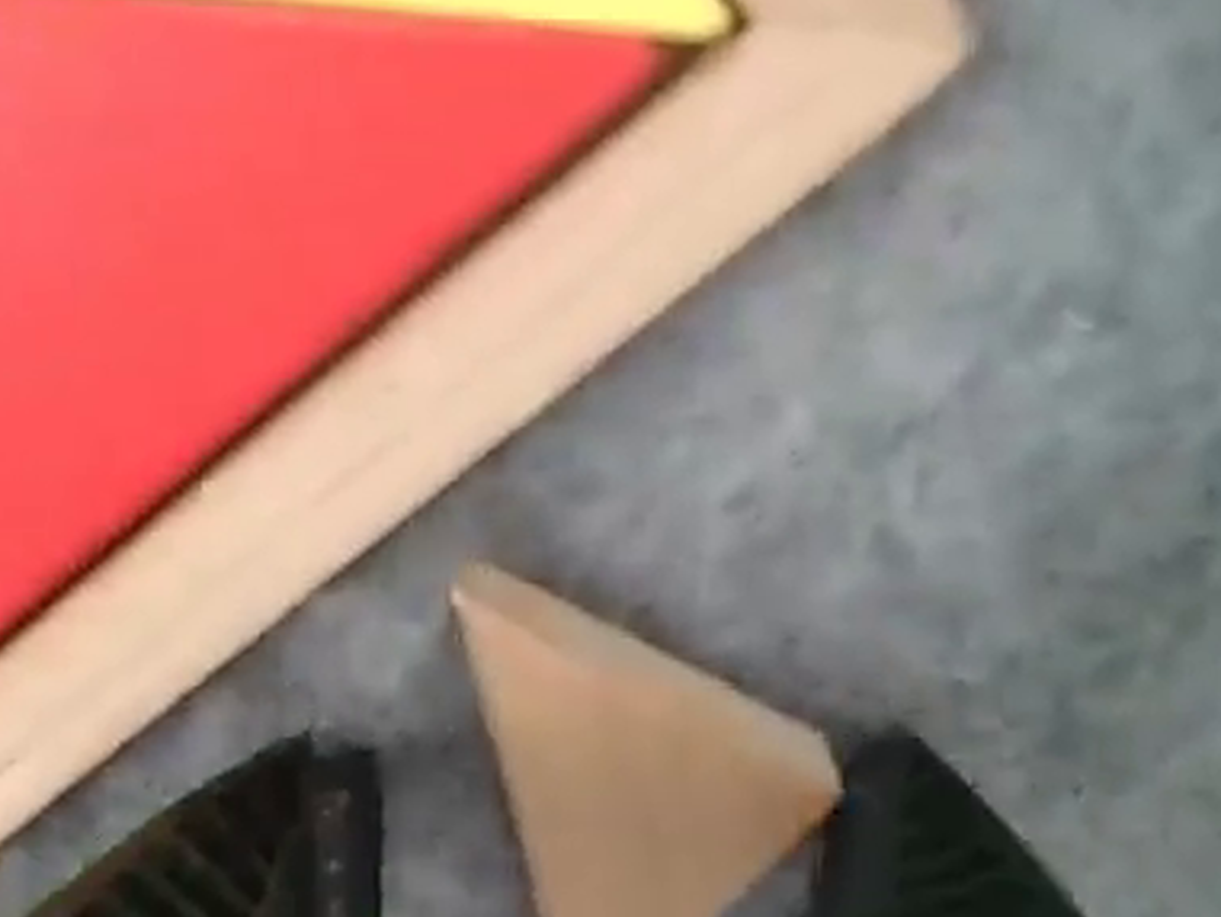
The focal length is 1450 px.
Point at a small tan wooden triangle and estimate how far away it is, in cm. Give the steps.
Pixel: (661, 787)
Opposite edges: (512, 806), (806, 726)
Span in the image = sqrt((806 - 512)**2 + (806 - 726)**2) = 305 px
Real span ~ 2.4 cm
Distance = focal length * real span / span in the image = 1450 * 2.4 / 305 = 11.4 cm
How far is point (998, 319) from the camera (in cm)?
10.3
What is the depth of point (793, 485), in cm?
10.8
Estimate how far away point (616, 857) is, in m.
0.113
